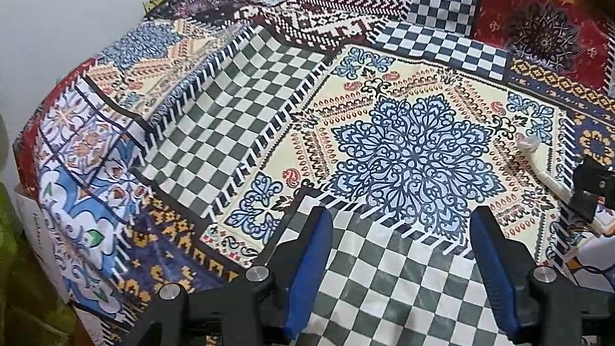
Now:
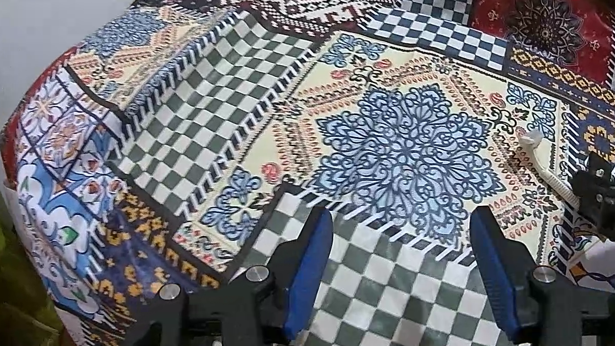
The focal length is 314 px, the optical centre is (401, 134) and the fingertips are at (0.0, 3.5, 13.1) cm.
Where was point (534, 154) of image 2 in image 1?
[532, 158]
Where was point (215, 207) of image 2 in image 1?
[239, 210]
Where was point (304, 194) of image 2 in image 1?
[323, 197]
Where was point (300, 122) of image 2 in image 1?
[317, 131]
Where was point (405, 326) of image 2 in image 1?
[416, 313]
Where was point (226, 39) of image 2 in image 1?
[243, 53]
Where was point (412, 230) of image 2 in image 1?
[422, 227]
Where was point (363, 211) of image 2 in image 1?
[376, 211]
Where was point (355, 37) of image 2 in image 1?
[364, 50]
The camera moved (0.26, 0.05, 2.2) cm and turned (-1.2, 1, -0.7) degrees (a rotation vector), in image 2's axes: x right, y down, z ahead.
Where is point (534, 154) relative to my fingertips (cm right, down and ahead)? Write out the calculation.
In image 1: (532, 158)
Lens distortion: small
Without the rotation = (532, 158) rotated by (1.2, -1, 0.7) degrees = (525, 153)
Parallax in x = 525 - 534 = -9 px, too small to triangulate
Estimated depth ≈ 21.8 cm
Right of the camera ≈ 9.9 cm
Down from the camera ≈ 1.5 cm
Offset = (right, down, depth) - fingertips = (9.9, 1.5, 21.8) - (0.0, 3.5, 13.1) = (9.9, -2.0, 8.7) cm
Between the fingers? no
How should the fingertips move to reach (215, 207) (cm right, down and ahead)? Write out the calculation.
In image 1: (239, 210)
Lens distortion: too large to triangulate
Estimated depth ≈ 17.9 cm
Right of the camera ≈ -12.5 cm
Down from the camera ≈ 4.9 cm
Offset = (right, down, depth) - fingertips = (-12.5, 4.9, 17.9) - (0.0, 3.5, 13.1) = (-12.5, 1.4, 4.8) cm
Between the fingers? no
